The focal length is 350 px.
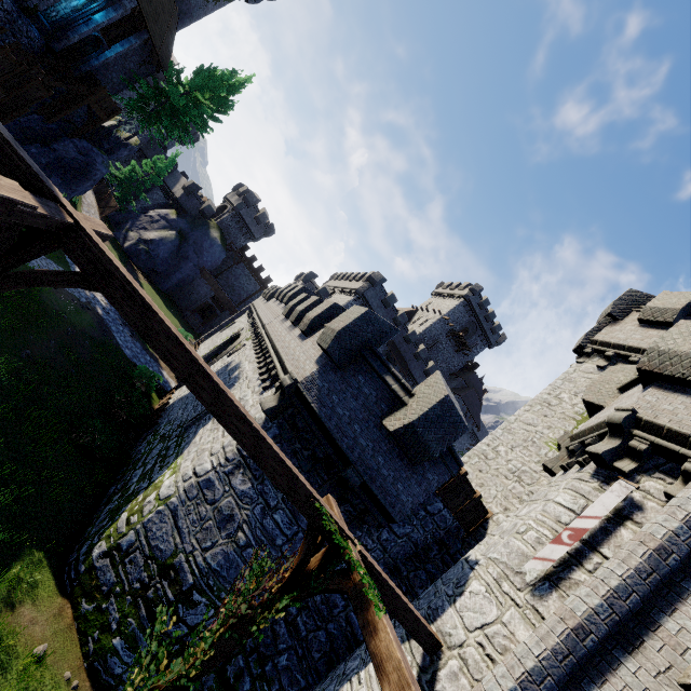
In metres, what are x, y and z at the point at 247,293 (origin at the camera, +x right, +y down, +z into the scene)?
(-15.48, -8.30, 54.75)

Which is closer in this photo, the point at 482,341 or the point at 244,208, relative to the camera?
the point at 244,208

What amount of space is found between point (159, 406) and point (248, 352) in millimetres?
6571

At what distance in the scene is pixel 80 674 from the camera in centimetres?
859

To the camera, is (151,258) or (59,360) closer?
(59,360)

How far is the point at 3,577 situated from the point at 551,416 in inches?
705

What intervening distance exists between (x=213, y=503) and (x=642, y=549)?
9866 mm

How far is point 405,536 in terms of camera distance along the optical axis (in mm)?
11398

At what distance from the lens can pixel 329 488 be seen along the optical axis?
30.7 ft

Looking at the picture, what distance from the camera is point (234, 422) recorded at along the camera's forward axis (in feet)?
15.9

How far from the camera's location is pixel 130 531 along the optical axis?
1002 centimetres

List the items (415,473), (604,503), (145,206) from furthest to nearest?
(145,206)
(415,473)
(604,503)

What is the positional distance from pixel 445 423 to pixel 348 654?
23.7 ft

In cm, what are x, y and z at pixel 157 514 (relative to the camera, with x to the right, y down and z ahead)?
(-550, 494, 1009)

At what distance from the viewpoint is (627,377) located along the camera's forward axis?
11.3 m

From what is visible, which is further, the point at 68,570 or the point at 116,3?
the point at 116,3

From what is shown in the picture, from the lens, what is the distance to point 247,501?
32.2 feet

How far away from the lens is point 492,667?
6258 mm

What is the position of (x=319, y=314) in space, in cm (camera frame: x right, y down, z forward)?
(-108, -125, 1408)

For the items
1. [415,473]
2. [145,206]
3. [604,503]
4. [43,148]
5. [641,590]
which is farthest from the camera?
[145,206]

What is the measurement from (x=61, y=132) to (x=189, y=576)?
29.6m

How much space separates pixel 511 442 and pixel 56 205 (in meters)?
15.6

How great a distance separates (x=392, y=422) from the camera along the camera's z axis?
924cm
